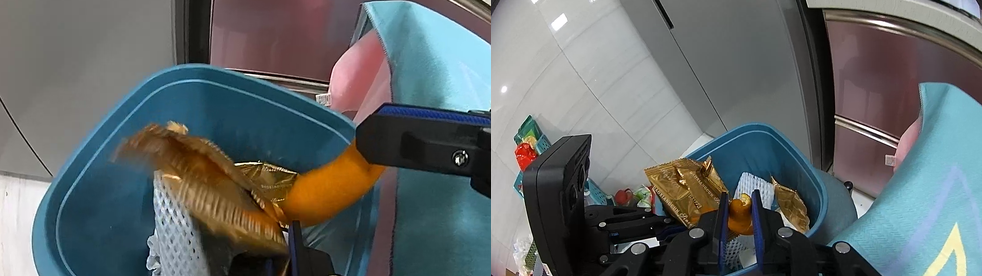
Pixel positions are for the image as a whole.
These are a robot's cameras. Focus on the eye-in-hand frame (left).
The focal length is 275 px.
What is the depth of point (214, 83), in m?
0.216
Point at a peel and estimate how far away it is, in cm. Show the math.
Pixel: (327, 193)
Edge pixels: (320, 167), (346, 207)
Span in pixels = sqrt((346 - 320)^2 + (207 - 167)^2) = 48 px
Actual span ≈ 2.2 cm
Distance from the camera = focal length * actual span / span in pixels = 275 * 2.2 / 48 = 12.6 cm
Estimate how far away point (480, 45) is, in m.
0.276
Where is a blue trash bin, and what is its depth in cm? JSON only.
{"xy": [99, 157], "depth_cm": 16.0}
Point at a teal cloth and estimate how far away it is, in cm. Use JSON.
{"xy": [456, 184], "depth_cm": 12.5}
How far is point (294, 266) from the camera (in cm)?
9.0
